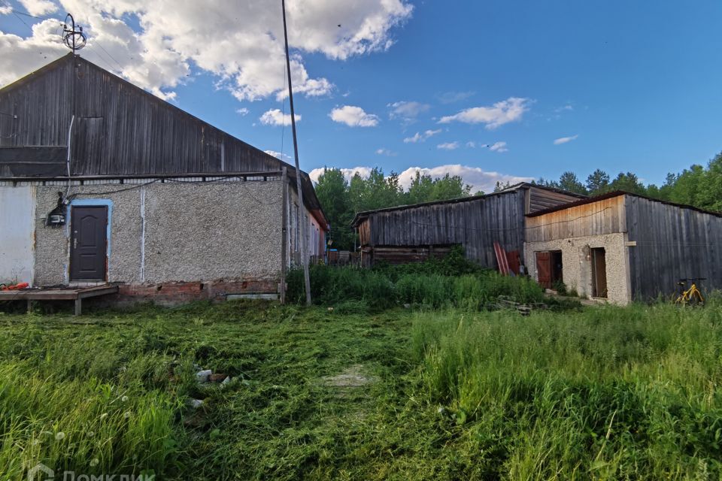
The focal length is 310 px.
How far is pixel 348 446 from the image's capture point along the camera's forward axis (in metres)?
2.25

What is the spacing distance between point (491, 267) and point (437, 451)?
13.2m

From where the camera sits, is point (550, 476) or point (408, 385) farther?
point (408, 385)

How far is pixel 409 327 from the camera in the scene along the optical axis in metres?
5.79

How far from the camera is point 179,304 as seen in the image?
296 inches

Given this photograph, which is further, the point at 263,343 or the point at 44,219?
the point at 44,219

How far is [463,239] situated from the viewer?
14273 millimetres

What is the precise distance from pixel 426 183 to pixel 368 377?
163 feet

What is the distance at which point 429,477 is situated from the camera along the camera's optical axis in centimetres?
196

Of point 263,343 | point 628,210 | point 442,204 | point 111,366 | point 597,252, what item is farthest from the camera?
point 442,204

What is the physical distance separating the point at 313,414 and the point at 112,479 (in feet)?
4.53

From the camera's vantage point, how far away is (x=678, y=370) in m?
2.94

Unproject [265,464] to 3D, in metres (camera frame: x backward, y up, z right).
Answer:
(-2.08, -1.50, -0.63)

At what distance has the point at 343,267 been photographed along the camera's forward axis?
10.3 meters

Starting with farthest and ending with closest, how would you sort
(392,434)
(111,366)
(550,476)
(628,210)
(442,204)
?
(442,204) → (628,210) → (111,366) → (392,434) → (550,476)

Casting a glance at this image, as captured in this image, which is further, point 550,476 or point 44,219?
point 44,219

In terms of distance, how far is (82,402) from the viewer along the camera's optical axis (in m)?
2.19

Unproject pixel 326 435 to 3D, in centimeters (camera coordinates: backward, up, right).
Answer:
(-237, -148, -26)

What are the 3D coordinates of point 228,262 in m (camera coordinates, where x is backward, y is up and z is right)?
(-7.72, -0.55, -3.29)

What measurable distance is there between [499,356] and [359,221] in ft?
44.8

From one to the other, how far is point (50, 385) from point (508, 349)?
408 cm

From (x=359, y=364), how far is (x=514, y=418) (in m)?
1.94

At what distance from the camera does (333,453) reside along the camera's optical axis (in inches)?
86.0
